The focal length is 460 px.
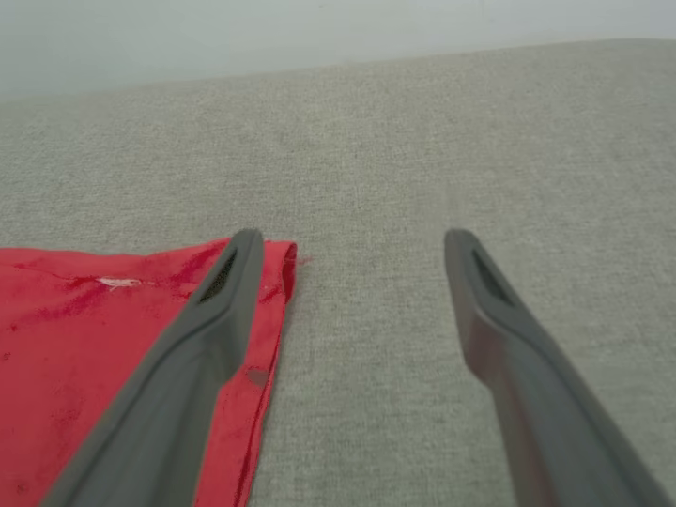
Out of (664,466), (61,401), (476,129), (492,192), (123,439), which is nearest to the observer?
(123,439)

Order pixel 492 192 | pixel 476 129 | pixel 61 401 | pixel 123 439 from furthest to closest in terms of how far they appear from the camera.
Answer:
1. pixel 476 129
2. pixel 492 192
3. pixel 61 401
4. pixel 123 439

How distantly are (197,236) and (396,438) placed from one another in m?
0.133

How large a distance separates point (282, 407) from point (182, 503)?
104 millimetres

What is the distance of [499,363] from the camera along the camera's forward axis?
0.076 m

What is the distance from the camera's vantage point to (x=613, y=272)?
19.2cm

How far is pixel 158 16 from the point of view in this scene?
1.520 feet

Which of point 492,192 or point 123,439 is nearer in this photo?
point 123,439

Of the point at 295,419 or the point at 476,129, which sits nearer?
the point at 295,419

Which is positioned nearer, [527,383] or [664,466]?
[527,383]

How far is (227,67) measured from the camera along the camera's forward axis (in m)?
0.504

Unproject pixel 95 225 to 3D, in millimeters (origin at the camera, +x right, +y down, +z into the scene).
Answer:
(-128, -15, 242)

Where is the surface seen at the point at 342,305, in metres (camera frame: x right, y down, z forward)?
(0.002, 0.022, 0.195)

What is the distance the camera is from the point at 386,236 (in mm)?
215

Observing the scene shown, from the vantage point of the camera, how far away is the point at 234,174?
10.13 inches

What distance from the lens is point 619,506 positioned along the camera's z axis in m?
0.054

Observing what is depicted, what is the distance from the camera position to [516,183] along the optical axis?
9.00 inches

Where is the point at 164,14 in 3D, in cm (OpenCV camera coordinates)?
(-18.2, -25.1, 46.2)

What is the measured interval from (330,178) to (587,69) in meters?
0.200

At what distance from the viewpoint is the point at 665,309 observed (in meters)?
0.180

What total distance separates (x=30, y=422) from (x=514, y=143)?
25.9cm

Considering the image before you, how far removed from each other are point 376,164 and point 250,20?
12.41 inches

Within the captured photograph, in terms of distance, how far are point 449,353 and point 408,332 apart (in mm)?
17
